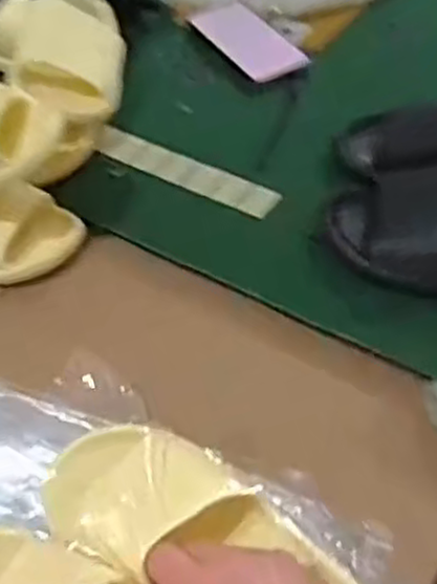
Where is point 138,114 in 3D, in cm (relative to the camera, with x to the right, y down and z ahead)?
(-8.3, -18.3, 80.0)

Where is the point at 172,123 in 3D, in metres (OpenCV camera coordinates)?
(-0.048, -0.173, 0.794)

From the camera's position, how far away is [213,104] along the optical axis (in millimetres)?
810

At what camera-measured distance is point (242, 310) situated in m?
0.662

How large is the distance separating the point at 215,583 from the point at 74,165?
0.463 metres

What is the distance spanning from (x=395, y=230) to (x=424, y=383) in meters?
0.175

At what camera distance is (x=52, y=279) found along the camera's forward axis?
2.291 feet

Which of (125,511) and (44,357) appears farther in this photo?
(44,357)

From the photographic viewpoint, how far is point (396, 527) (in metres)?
0.538

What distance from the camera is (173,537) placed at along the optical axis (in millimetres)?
451

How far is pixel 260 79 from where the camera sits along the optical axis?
0.836 metres

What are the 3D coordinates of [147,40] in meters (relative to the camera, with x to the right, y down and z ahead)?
(-0.082, -0.288, 0.888)

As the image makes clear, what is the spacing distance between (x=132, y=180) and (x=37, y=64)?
14.1 cm

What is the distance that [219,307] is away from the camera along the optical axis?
2.193 feet

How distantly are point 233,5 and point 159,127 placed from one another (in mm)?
235

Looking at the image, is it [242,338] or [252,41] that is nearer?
[242,338]

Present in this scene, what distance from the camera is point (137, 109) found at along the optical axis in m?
0.801

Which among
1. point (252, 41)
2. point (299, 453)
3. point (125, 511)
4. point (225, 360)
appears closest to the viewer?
point (125, 511)

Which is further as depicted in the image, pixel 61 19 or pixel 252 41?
pixel 252 41

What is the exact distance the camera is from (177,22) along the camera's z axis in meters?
0.918

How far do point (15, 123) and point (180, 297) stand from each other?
0.205 metres

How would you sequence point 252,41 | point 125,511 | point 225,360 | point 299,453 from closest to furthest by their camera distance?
point 125,511
point 299,453
point 225,360
point 252,41
